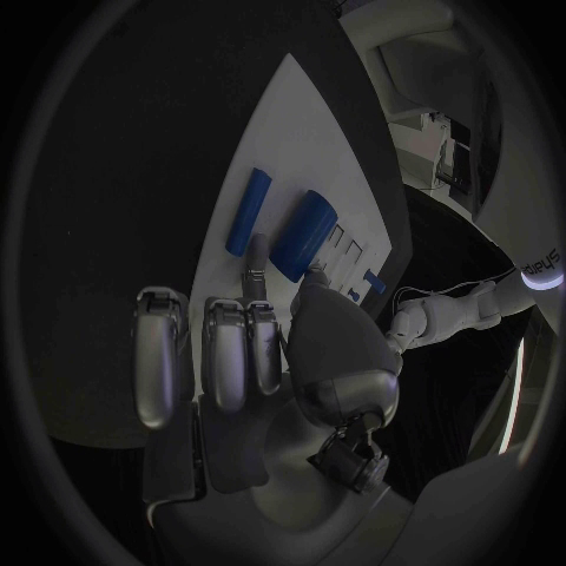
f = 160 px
Say how far pixel (155, 276) is from pixel (294, 126).
a. 0.14 metres
b. 0.24 metres
a. 0.14 metres

I'd like the distance from the camera to pixel (348, 133).
a. 0.19 metres
b. 0.46 metres
c. 0.12 metres
d. 0.30 metres
c. 0.12 metres

Tell me which of pixel (294, 126) and pixel (408, 168) sits nearer to the lens.
a. pixel (294, 126)
b. pixel (408, 168)
a. pixel (294, 126)

please estimate depth for pixel (361, 166)
a. 0.09 metres
b. 0.15 metres
c. 0.05 metres
d. 0.26 metres
b. 0.15 metres

How far away from the viewer does pixel (346, 267) sit?
a. 0.33 metres
b. 0.20 metres
b. 0.20 metres

Tell me if pixel (155, 276) is nearer to the camera than 0.2 metres.
a. Yes
b. No
a. Yes

Pixel (245, 168) is how far from the camera?
a. 0.10 metres
b. 0.19 metres
a. 0.10 metres

Length of the straight line joining pixel (348, 133) and pixel (408, 168)?
a. 2.84 metres
b. 0.73 metres
c. 1.44 metres
c. 1.44 metres

